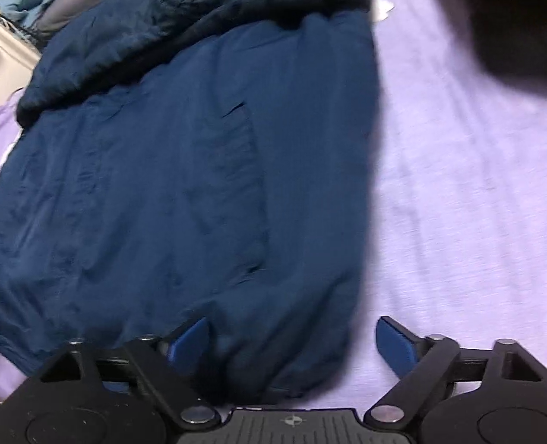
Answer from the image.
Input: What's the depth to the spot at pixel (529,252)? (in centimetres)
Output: 15.8 centimetres
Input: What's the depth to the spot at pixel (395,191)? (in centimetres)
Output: 21.2 centimetres
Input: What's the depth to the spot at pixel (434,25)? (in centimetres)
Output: 25.2 centimetres
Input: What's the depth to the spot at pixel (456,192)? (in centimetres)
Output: 19.3 centimetres
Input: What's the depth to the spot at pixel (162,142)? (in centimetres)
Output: 24.7 centimetres
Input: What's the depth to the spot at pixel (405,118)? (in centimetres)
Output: 22.8 centimetres
